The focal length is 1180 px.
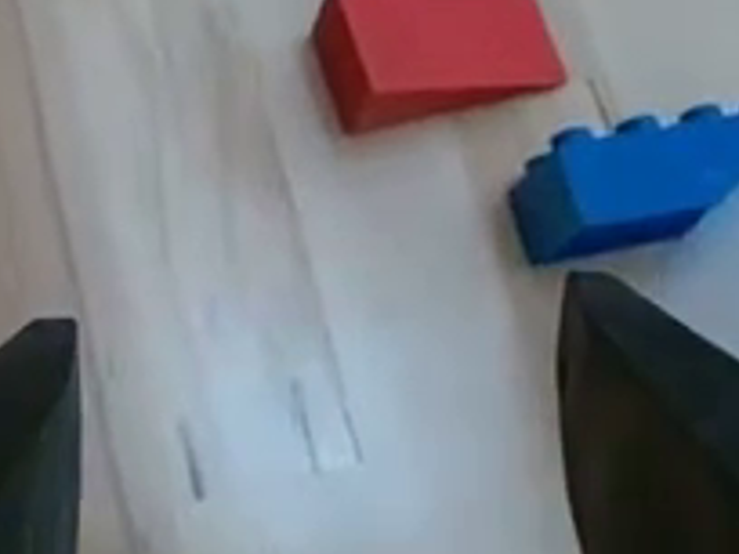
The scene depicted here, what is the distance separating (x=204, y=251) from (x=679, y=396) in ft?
0.625

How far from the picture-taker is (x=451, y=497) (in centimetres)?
27.2

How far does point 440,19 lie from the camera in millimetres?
286

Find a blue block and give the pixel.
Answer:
(664,175)

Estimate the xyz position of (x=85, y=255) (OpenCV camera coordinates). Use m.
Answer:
(-0.066, -0.005, 0.267)

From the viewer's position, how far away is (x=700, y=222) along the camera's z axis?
27.6cm

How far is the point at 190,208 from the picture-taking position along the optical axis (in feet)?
0.904

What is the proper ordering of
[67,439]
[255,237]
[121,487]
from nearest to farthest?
[67,439]
[121,487]
[255,237]

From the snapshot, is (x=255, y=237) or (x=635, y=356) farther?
(x=255, y=237)

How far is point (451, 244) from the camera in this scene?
288mm

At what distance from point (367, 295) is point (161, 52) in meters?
0.078

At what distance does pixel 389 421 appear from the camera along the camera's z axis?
273 mm

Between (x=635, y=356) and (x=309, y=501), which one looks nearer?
(x=635, y=356)

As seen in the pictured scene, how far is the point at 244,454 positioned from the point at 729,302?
104 mm

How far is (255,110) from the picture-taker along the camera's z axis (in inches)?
11.25

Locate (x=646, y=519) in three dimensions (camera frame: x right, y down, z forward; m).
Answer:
(0.020, 0.018, 0.093)

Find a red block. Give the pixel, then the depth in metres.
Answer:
(436,45), 0.283 metres

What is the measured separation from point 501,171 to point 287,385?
76mm

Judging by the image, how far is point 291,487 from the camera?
0.867ft
